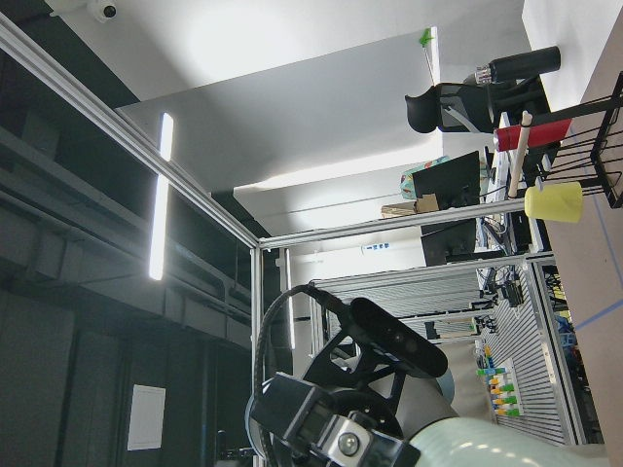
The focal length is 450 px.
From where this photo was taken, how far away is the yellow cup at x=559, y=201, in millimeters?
797mm
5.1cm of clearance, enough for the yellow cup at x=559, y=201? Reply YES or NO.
NO
